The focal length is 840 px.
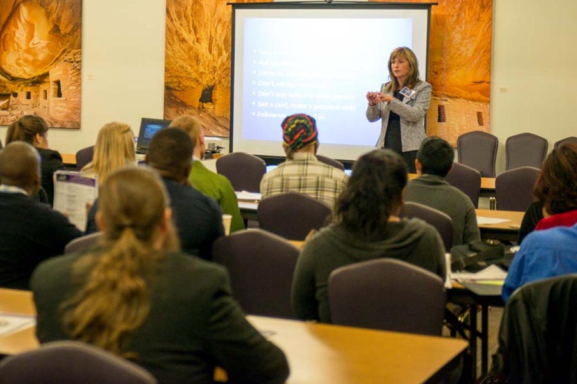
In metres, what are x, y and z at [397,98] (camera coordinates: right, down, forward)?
(0.96, -0.83, 7.49)

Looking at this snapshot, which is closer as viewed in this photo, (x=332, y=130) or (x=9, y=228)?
(x=9, y=228)

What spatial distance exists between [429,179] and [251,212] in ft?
4.23

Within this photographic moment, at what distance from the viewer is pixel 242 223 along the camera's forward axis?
4.61 meters

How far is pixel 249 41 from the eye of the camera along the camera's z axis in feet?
30.3

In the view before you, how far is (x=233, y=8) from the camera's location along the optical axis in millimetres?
9305

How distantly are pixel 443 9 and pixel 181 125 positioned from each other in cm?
512

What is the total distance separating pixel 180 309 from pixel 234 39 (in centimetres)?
774

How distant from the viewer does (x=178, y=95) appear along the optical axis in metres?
9.95

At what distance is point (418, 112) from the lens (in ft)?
24.2

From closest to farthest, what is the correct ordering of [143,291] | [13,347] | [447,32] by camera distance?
1. [143,291]
2. [13,347]
3. [447,32]

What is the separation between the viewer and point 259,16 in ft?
30.1

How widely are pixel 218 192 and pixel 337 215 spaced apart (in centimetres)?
161

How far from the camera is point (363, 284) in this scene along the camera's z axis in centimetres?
267

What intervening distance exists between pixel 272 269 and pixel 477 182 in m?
3.50

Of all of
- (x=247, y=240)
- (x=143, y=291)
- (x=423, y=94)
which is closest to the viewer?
(x=143, y=291)

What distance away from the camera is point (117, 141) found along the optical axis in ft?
15.5

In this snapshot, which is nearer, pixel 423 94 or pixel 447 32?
pixel 423 94

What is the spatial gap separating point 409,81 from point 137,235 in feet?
19.7

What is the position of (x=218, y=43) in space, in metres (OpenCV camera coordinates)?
(-0.81, -1.71, 9.70)

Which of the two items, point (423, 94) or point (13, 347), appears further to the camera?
point (423, 94)

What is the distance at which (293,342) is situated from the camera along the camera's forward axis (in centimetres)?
242

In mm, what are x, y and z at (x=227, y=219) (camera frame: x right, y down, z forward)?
(-283, 129, 3904)
